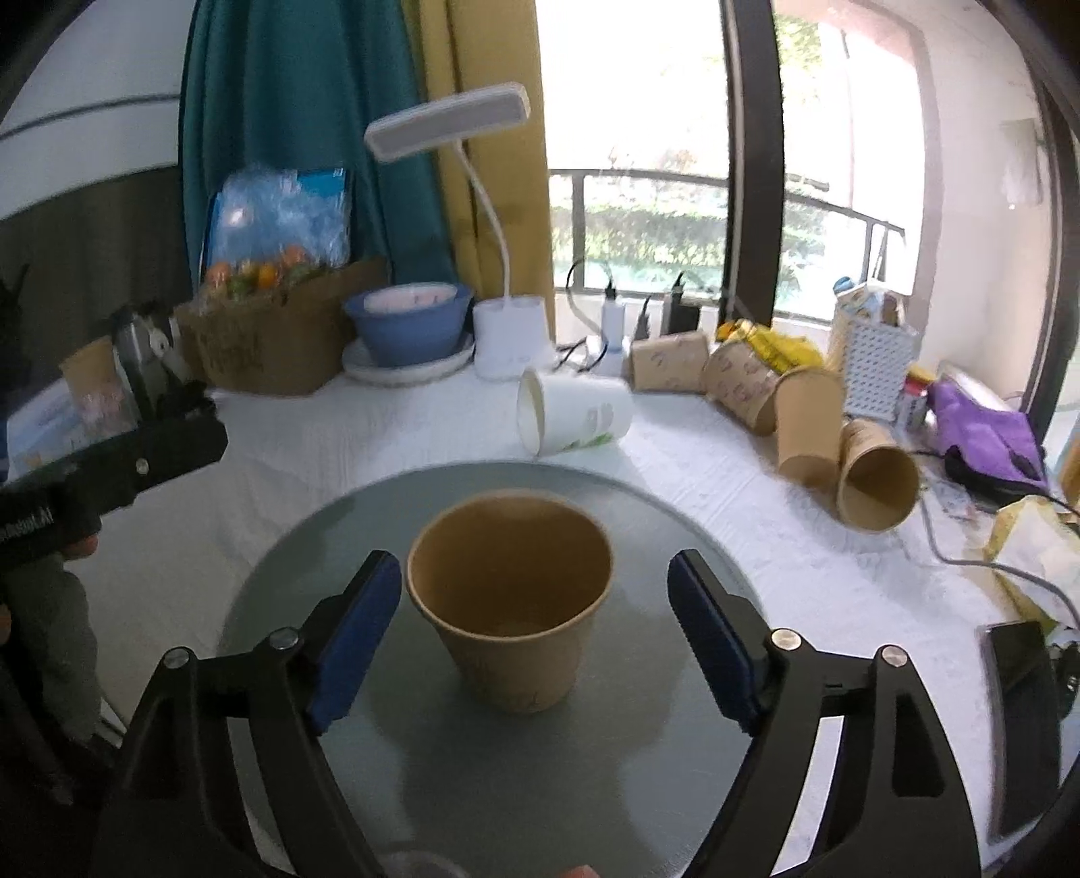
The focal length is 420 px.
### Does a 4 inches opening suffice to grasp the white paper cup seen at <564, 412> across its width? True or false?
true

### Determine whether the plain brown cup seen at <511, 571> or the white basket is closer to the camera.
the plain brown cup

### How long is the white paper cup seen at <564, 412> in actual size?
4.0 inches

